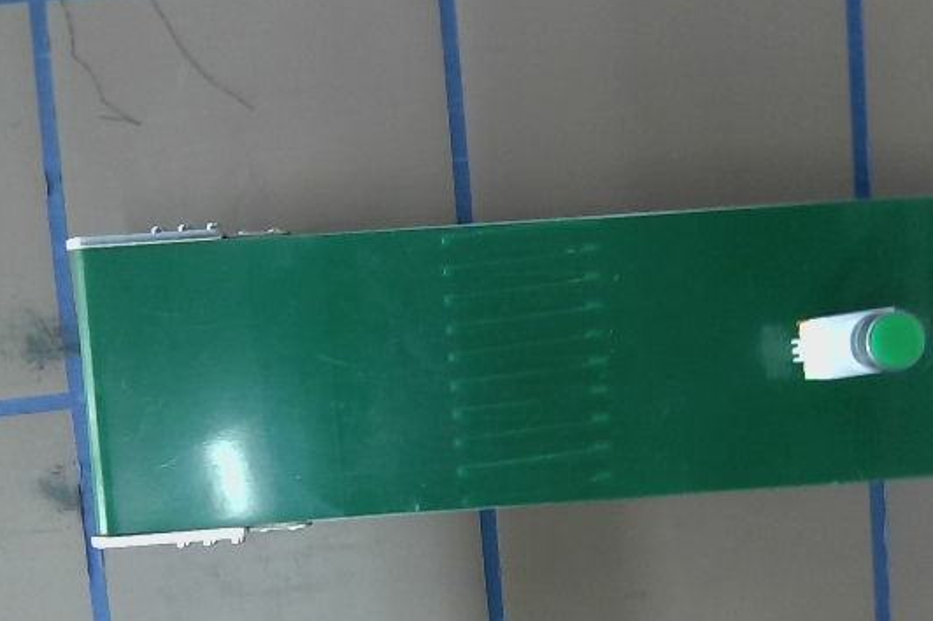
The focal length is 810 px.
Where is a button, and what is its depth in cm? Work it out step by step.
Position in the image: (861, 342)
Opposite edges: (794, 353), (924, 334)
Apparent size = √((924 − 794)² + (353 − 334)²) = 131 px
Physical size ≈ 6.3 cm
Distance = focal length × physical size / apparent size = 810 × 6.3 / 131 = 39.0 cm
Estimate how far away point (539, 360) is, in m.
0.42
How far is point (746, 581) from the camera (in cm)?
50.2
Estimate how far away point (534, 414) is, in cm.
42.0
